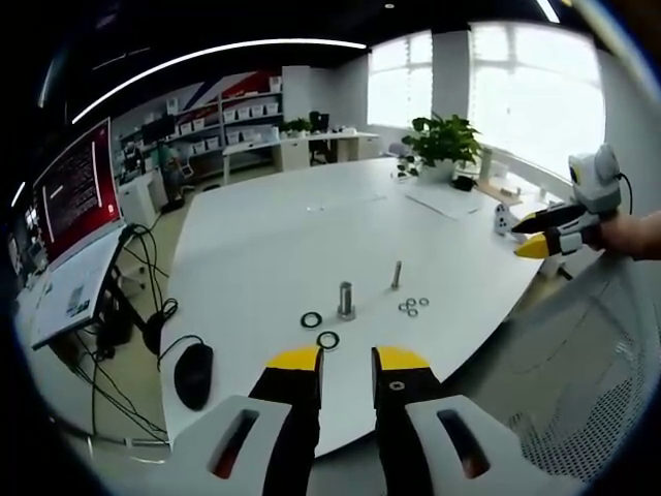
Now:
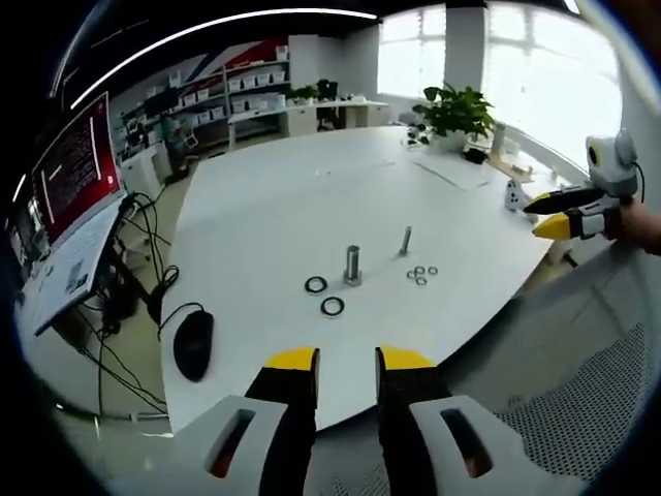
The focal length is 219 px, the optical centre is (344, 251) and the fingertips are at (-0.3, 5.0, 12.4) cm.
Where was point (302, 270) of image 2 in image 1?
[296, 305]
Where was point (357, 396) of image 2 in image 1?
[356, 420]
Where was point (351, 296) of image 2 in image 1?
[346, 329]
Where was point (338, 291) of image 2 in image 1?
[333, 326]
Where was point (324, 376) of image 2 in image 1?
[326, 392]
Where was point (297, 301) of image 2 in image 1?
[293, 335]
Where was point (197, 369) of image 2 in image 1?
[198, 399]
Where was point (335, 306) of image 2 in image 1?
[330, 340]
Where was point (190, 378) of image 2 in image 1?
[191, 407]
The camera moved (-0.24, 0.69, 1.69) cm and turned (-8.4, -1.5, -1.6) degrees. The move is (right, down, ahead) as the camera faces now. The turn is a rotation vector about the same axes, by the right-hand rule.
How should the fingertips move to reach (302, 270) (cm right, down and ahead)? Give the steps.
Same point in image 1: (296, 305)
Lens distortion: small
Corrected for the turn = (296, 305) rotated by (8.4, 1.5, 1.6) degrees = (302, 270)
Disparity in x = 302 − 302 = 0 px, too small to triangulate
Depth by eye ≈ 36.9 cm
Right of the camera = (x − centre x) × depth / focal length = (302 − 344) × 36.9 / 219 = -7.1 cm
Down from the camera = (y − centre y) × depth / focal length = (270 − 251) × 36.9 / 219 = 3.2 cm
Offset = (right, down, depth) − fingertips = (-7.1, 3.2, 36.9) − (-0.3, 5.0, 12.4) = (-6.8, -1.8, 24.5) cm
Between the fingers? no
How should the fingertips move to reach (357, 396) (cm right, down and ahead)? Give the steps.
Same point in image 1: (356, 420)
Lens distortion: too large to triangulate
Depth by eye ≈ 22.1 cm
Right of the camera ≈ 1.6 cm
Down from the camera ≈ 17.4 cm
Offset = (right, down, depth) − fingertips = (1.6, 17.4, 22.1) − (-0.3, 5.0, 12.4) = (1.9, 12.4, 9.7) cm
Between the fingers? no
